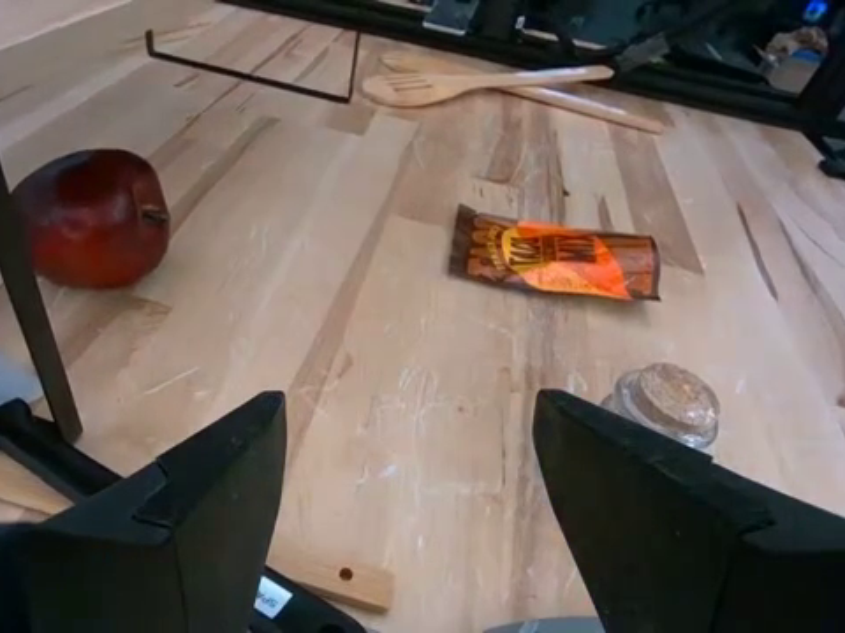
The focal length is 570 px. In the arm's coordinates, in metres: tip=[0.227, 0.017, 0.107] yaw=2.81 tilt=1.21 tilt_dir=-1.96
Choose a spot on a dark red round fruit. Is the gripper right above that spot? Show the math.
Dark red round fruit: at (92, 218)
Where the gripper would land: below the image
Offset right in the image ≈ -0.118 m
Offset up in the image ≈ 0.156 m
Image right, in the arm's axes = (cos(yaw), sin(yaw)) = (cos(2.81), sin(2.81)) = (-0.946, 0.326)
Image up, in the arm's axes = (-sin(yaw), cos(yaw)) = (-0.326, -0.946)
Move = offset right × image right + offset up × image up = -0.118 × (-0.946, 0.326) + 0.156 × (-0.326, -0.946) = (0.061, -0.186) m
Target = tip + move = (0.227, 0.017) + (0.061, -0.186) = (0.288, -0.169) m
Length of the move = √(0.061² + (-0.186)²) = 0.196 m
Lined up (within 0.02 m)? 0.196 ≥ 0.02, so no
